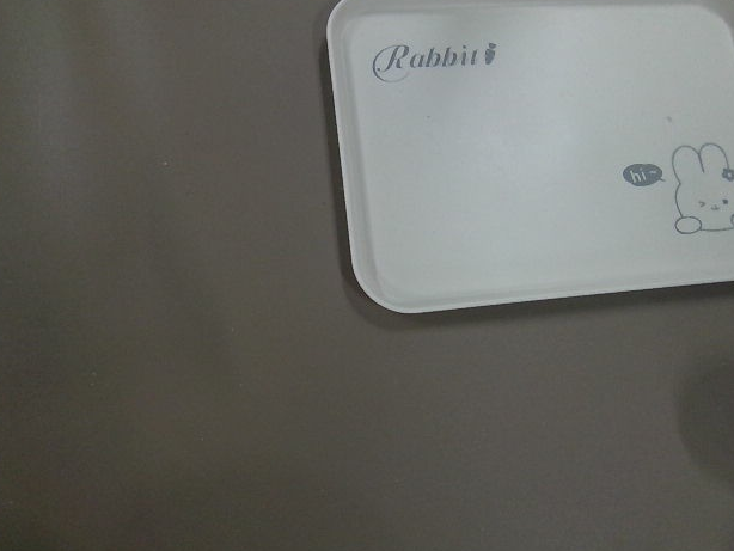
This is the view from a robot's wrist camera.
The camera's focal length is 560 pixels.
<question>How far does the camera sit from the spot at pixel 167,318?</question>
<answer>Roughly 0.323 m.</answer>
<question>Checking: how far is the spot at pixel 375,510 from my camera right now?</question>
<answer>Roughly 0.311 m.</answer>
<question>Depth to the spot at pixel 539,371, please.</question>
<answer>Roughly 0.338 m.</answer>
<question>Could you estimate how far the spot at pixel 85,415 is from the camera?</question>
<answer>Roughly 0.307 m.</answer>
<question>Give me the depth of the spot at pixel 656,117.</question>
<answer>Roughly 0.385 m.</answer>
